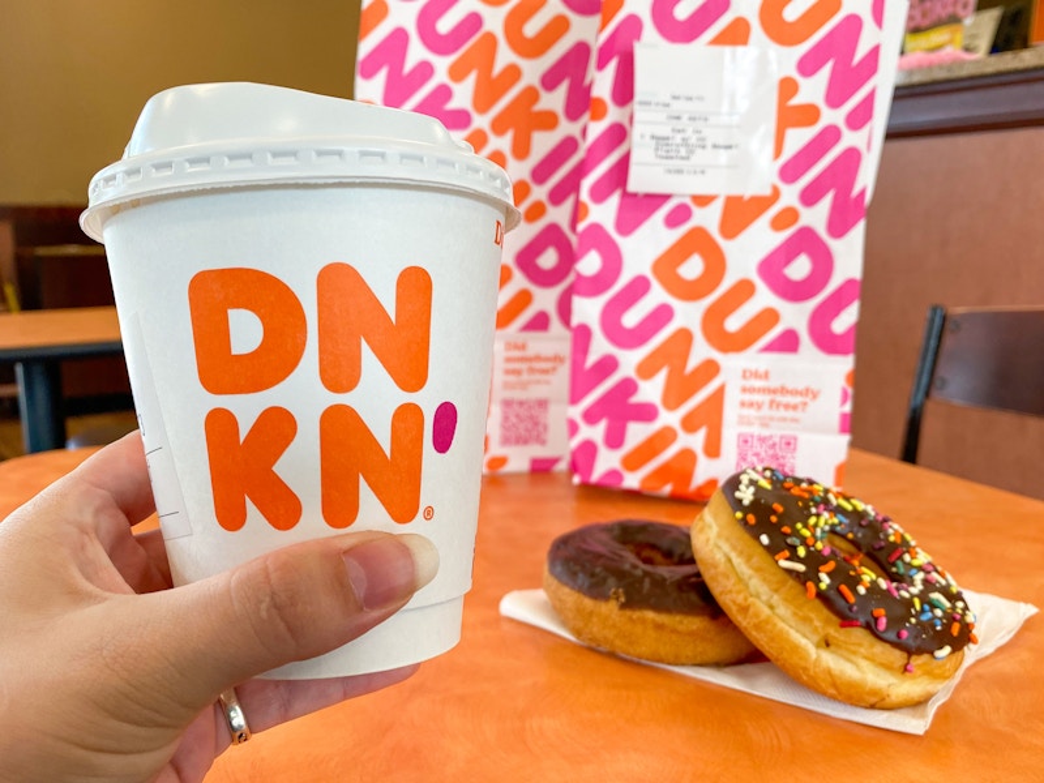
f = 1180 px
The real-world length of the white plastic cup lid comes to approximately 88 mm.
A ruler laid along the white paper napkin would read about 152 mm.
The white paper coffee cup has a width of 82 mm.
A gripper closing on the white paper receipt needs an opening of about 65 mm.
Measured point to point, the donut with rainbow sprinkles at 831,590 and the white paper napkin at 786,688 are 33 mm apart.
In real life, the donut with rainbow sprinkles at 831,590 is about 87 mm long.
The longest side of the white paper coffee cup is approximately 133 mm.
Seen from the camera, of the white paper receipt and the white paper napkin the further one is the white paper receipt.
